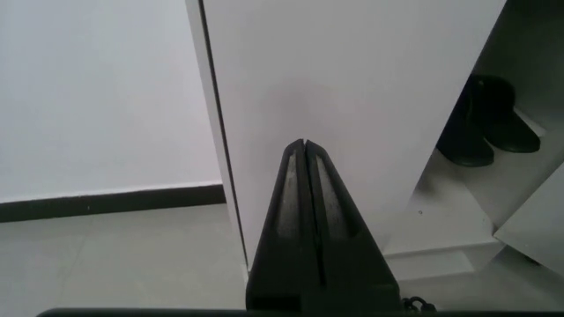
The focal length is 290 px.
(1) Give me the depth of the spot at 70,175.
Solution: 62.8 cm or so.
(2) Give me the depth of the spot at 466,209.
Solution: 55.9 cm or so.
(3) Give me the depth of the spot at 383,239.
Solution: 43.8 cm or so.
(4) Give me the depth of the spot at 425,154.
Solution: 32.1 cm or so.
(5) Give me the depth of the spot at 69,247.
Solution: 64.5 cm or so.
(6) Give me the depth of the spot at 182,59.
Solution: 48.0 cm or so.
